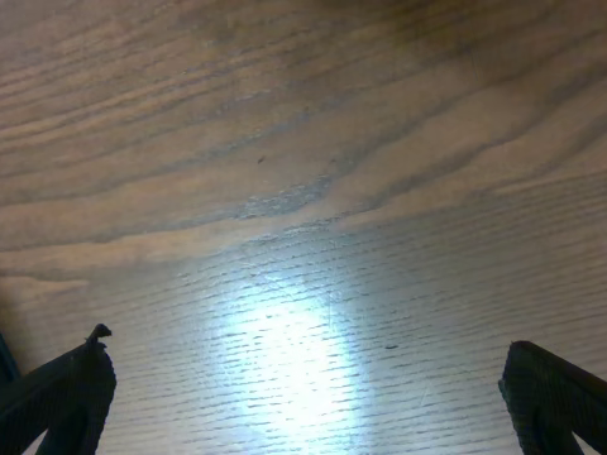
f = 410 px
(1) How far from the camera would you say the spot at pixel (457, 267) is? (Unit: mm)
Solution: 198
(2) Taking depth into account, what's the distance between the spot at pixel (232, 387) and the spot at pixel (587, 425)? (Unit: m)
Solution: 0.20
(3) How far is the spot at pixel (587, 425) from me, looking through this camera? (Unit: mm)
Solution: 67
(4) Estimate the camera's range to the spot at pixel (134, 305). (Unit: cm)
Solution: 23
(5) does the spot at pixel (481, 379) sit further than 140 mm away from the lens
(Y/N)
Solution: Y
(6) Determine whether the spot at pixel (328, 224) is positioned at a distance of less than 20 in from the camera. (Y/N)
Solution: Y
